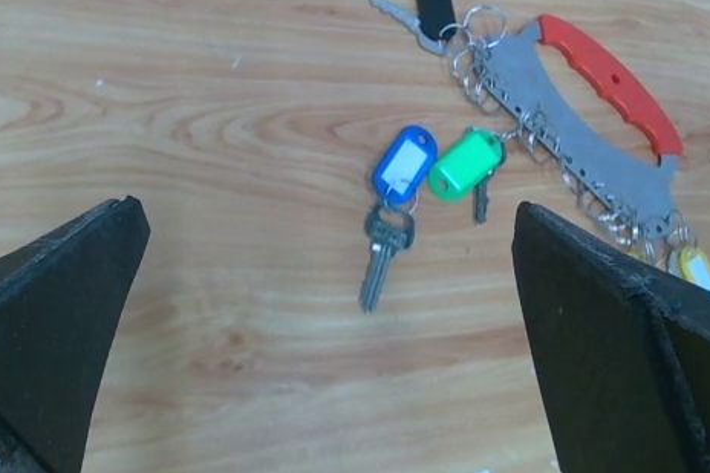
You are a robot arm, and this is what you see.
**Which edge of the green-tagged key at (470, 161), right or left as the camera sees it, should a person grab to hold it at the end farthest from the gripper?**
right

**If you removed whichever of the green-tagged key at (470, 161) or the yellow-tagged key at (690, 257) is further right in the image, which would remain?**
the green-tagged key

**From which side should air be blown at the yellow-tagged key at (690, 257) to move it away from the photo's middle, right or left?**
left

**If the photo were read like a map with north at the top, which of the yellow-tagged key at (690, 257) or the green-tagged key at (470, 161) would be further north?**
the green-tagged key

